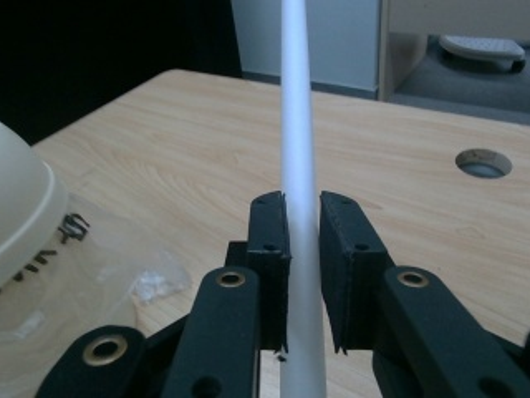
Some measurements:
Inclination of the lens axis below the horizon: 41 deg
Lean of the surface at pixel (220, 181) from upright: 90 deg
